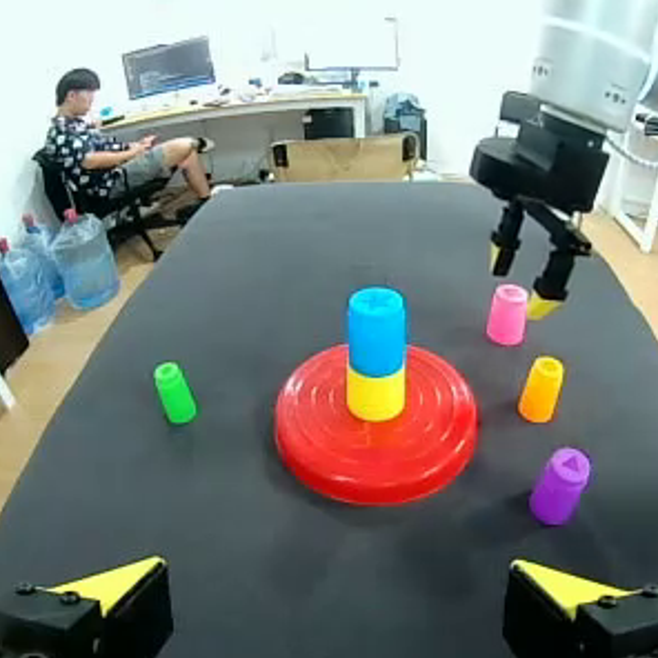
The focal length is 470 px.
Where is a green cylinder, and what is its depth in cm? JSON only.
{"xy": [176, 403], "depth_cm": 40.2}
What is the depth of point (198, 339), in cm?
50.9
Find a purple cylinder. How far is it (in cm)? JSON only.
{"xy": [563, 481], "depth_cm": 28.9}
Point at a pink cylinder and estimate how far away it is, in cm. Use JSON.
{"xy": [507, 303], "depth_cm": 44.5}
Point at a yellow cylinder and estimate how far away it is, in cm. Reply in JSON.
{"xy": [374, 396], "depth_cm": 35.6}
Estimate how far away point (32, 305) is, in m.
1.683
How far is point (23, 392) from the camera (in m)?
1.479
